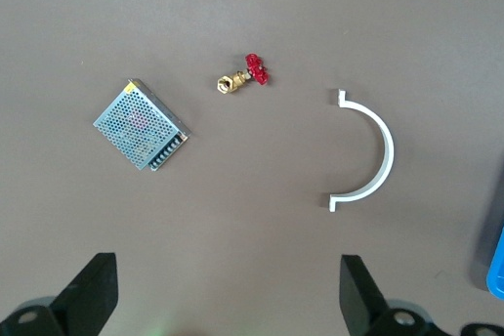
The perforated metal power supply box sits 61.6 cm from the camera.
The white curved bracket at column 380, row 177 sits 60.2 cm from the camera.
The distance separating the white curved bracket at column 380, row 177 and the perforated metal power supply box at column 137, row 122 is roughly 40.1 cm.
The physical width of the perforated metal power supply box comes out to 12.4 cm.
